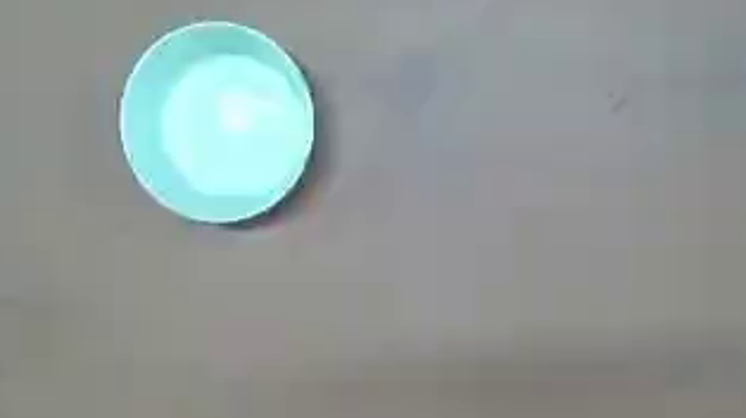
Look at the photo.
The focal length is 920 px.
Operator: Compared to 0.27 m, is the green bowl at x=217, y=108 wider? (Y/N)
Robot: N.
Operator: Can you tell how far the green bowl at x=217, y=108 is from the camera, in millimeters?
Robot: 594
